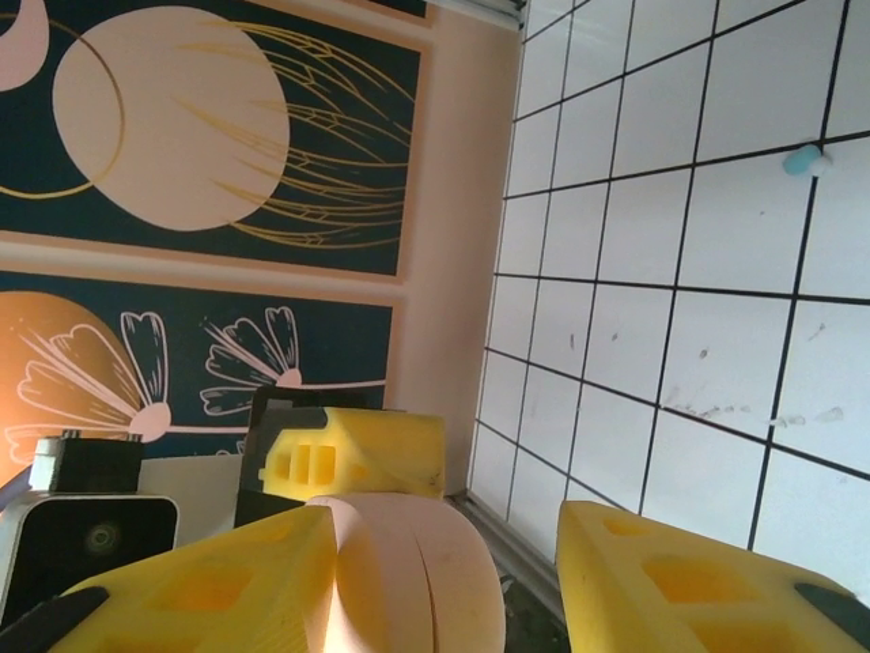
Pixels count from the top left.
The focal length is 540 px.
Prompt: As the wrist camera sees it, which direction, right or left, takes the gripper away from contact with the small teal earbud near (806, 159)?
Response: left

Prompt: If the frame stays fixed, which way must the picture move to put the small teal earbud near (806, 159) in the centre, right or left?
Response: left

